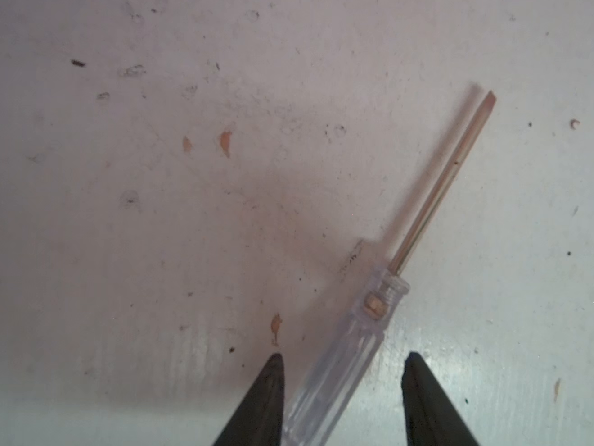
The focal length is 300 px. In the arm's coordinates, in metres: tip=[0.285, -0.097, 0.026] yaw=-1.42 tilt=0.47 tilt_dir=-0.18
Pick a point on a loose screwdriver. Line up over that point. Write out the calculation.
Loose screwdriver: at (379, 306)
Spot straight below the gripper: (330, 347)
Error right in the image ≈ 0.018 m
Error up in the image ≈ 0.013 m
Image right, in the arm's axes = (cos(yaw), sin(yaw)) = (cos(-1.42), sin(-1.42)) = (0.150, -0.989)
Image up, in the arm's axes = (-sin(yaw), cos(yaw)) = (0.989, 0.150)
Move = error right × image right + error up × image up = 0.018 × (0.150, -0.989) + 0.013 × (0.989, 0.150) = (0.016, -0.016) m
Target = tip + move = (0.285, -0.097) + (0.016, -0.016) = (0.301, -0.113) m
Length of the move = √(0.016² + (-0.016)²) = 0.023 m
Lined up to begin with (within 0.02 m)? 0.023 ≥ 0.02, so no
